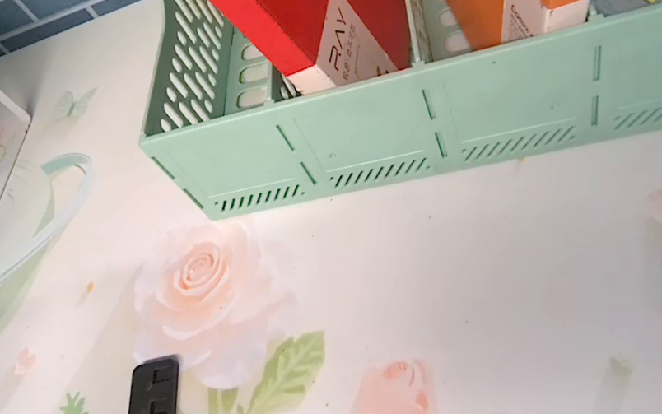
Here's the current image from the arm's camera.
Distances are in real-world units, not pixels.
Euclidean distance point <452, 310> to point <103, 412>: 21.8cm
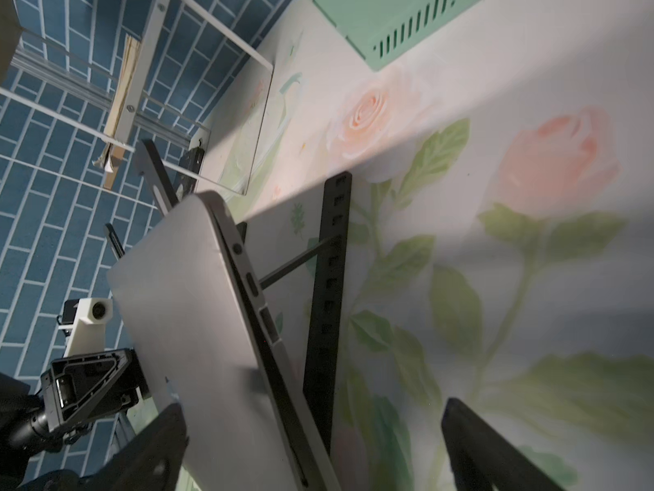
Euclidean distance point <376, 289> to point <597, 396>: 11.0cm
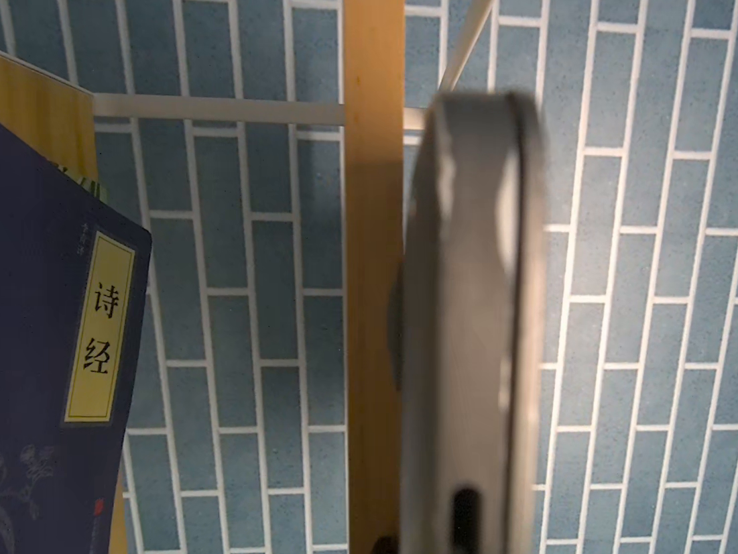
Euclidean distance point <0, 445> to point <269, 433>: 23.0cm
